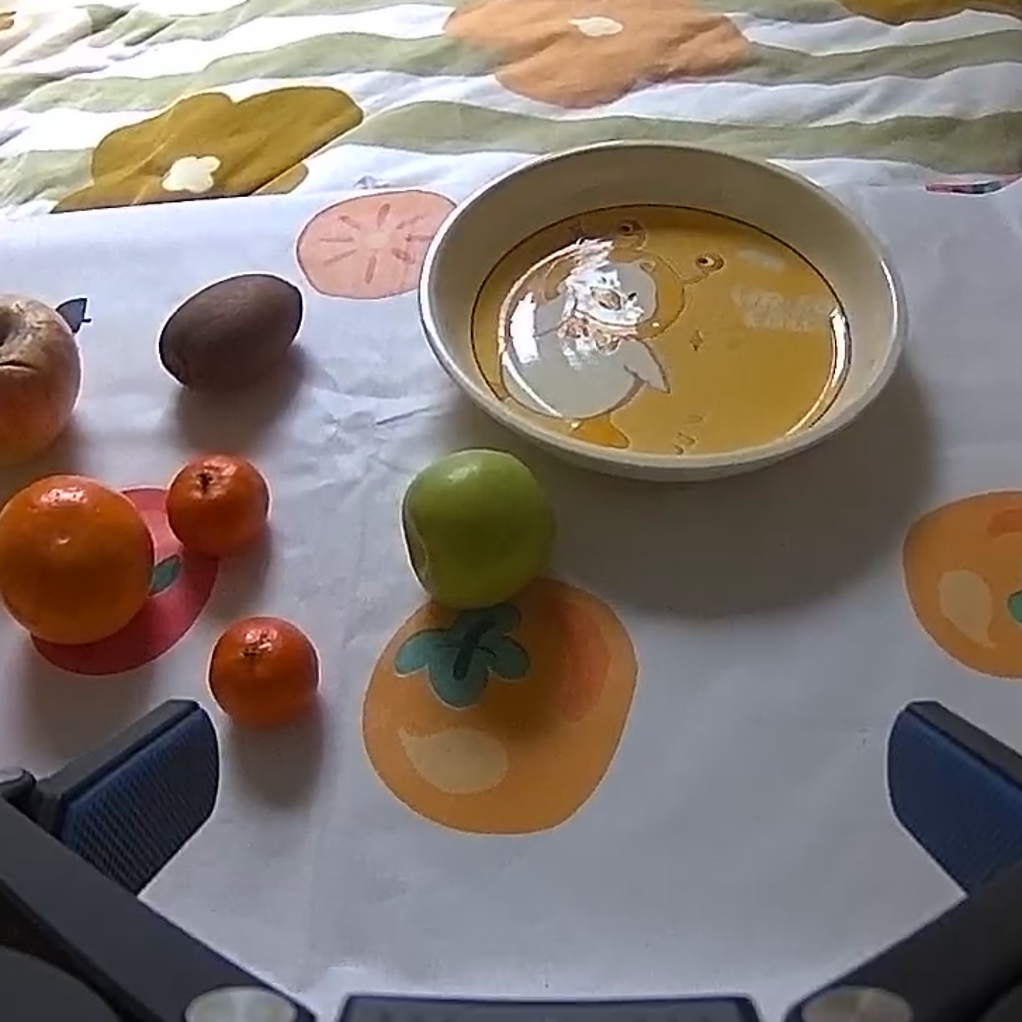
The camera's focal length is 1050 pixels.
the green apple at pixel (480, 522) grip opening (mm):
50
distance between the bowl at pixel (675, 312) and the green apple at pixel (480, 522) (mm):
161
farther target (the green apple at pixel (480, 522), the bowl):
bowl
